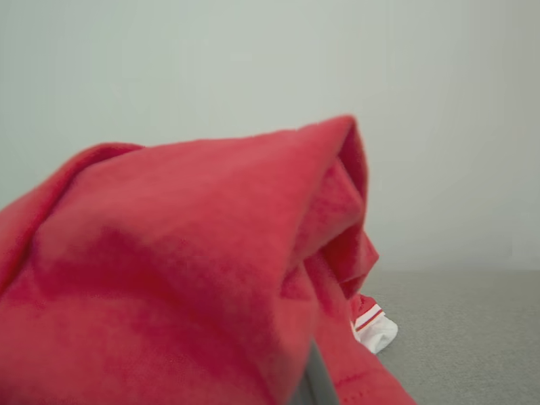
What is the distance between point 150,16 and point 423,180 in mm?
666

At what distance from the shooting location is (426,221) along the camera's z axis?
83.3cm

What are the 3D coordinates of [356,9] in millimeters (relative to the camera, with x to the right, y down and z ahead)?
(161, -362, 646)

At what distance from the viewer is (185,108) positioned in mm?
637

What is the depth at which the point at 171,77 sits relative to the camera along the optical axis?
24.23 inches

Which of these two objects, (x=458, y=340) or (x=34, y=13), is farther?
(x=34, y=13)

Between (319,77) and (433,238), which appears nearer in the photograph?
(319,77)

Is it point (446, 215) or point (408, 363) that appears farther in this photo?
point (446, 215)

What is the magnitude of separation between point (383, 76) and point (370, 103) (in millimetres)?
57

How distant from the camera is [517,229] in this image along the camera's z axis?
2.965 feet

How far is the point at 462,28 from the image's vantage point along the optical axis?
69.8 cm

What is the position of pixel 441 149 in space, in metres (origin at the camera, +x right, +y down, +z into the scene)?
(0.388, -0.121, 0.778)

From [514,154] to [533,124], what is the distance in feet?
0.252

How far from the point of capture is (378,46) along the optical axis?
26.60 inches

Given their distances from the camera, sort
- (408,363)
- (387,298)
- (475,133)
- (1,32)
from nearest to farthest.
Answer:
(408,363), (387,298), (1,32), (475,133)

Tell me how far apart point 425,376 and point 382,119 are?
0.536 meters

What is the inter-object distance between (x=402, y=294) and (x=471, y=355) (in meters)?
0.125

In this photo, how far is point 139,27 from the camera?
1.902ft

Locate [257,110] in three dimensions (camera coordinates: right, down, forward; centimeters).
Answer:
(-2.8, -18.2, 66.8)

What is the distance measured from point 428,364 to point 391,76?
561 millimetres

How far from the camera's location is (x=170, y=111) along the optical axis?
0.633m

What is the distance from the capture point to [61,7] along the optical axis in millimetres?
544

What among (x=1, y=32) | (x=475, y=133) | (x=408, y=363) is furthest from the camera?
(x=475, y=133)
